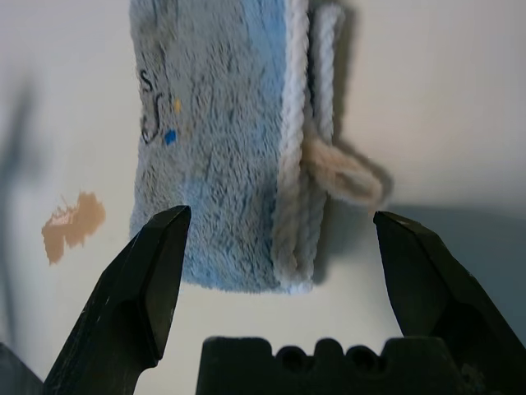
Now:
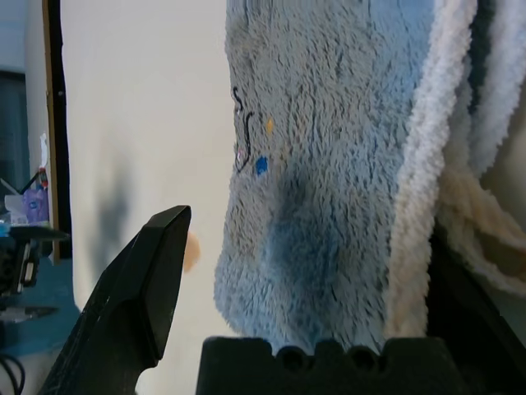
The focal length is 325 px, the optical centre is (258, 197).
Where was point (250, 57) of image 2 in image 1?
[161, 47]
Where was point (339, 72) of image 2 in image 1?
[230, 69]
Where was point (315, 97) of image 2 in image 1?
[213, 85]
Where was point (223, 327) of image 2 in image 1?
hidden
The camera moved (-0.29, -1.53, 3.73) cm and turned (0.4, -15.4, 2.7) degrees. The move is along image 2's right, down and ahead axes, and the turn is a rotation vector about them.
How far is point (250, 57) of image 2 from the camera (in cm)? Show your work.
In image 1: (161, 47)
Lens distortion: small
Without the rotation = (161, 47) rotated by (-0.4, 15.4, -2.7) degrees = (245, 59)
Parallax in x = 245 − 250 = -5 px, too small to triangulate
Depth ≈ 14.2 cm
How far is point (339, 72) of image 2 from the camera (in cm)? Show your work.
In image 1: (230, 69)
Lens distortion: small
Without the rotation = (230, 69) rotated by (-0.4, 15.4, -2.7) degrees = (312, 70)
Parallax in x = 312 − 339 = -27 px
Pixels from centre = 312 − 258 = 54 px
Depth = (focal length × move right − pixels from centre × move ahead) / parallax = (325 × (-0.29) − 54 × 3.73) / (-27) = (-94.25 − 201.42) / (-27) = -295.67 / (-27) = 11.0 cm
